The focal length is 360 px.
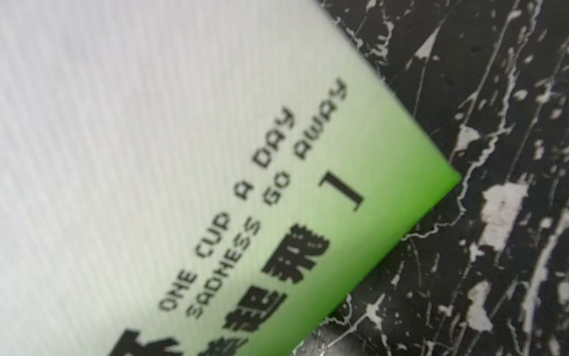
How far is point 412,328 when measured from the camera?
0.112 m

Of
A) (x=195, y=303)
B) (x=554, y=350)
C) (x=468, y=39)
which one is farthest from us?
(x=468, y=39)

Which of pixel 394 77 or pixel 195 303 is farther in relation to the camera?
pixel 394 77

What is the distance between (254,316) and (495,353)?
0.072 meters

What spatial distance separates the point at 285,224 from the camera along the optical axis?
78 mm

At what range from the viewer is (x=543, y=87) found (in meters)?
0.108

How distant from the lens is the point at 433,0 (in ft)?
0.406

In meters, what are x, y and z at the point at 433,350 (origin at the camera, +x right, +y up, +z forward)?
(0.046, -0.050, 0.109)

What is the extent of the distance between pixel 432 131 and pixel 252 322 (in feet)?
0.260

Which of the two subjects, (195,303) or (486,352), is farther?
(486,352)

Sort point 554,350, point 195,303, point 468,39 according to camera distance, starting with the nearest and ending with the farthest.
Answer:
point 195,303, point 554,350, point 468,39

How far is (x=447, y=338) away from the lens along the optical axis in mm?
108

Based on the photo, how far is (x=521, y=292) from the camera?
4.04 inches

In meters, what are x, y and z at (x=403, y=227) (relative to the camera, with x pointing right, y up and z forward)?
(0.036, -0.015, 0.110)

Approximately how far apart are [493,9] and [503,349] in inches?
3.71

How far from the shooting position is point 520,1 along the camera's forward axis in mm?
114

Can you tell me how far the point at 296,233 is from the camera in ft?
0.265

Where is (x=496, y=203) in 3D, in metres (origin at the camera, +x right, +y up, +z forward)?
(0.062, -0.007, 0.108)

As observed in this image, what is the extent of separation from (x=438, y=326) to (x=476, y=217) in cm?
3.3

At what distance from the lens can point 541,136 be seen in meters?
0.107

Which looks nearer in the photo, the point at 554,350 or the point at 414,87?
the point at 554,350

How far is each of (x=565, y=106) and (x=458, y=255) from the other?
48 mm
